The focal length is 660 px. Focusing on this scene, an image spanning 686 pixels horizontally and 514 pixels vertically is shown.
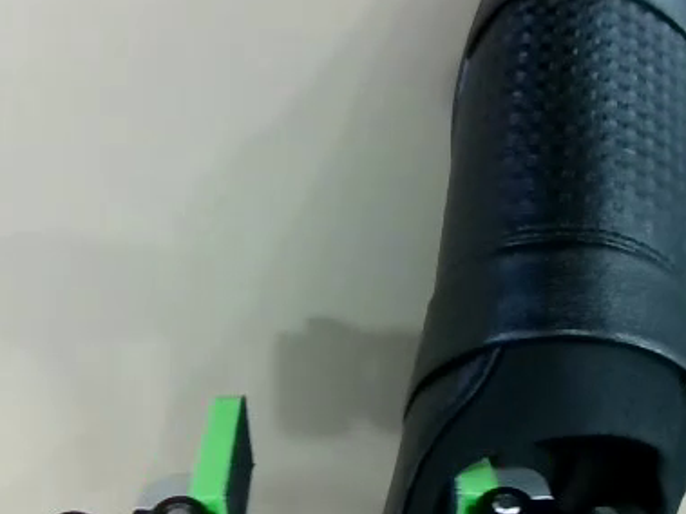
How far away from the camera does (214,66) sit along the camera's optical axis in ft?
0.659

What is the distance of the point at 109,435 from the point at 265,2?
0.521 ft

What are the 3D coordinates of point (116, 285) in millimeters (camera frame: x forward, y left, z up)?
(213, 76, -10)

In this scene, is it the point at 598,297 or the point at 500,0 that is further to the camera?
the point at 500,0

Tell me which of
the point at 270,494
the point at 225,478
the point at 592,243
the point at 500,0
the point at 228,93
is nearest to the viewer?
the point at 225,478

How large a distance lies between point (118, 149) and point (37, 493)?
13.8 centimetres

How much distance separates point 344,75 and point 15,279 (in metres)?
0.134

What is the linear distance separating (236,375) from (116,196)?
7.2 centimetres

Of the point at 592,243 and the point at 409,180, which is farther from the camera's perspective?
the point at 409,180

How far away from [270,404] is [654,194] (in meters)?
0.139

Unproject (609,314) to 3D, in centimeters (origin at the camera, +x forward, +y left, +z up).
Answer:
(12.6, -5.4, -1.2)

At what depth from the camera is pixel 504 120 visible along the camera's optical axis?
156mm

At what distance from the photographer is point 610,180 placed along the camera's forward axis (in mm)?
140

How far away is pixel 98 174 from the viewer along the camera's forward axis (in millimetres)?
207

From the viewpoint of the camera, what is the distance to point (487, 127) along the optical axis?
160 millimetres

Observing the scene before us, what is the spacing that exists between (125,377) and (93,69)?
10.6 centimetres

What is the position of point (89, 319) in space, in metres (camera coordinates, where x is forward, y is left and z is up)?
(0.215, 0.087, -0.022)

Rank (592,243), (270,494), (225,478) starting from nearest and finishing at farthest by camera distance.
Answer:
(225,478) → (592,243) → (270,494)

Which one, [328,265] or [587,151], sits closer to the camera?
[587,151]

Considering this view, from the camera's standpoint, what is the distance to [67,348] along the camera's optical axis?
21.7 centimetres

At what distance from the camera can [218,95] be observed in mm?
202

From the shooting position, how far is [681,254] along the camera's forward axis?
0.140m

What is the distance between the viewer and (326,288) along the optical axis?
0.693ft
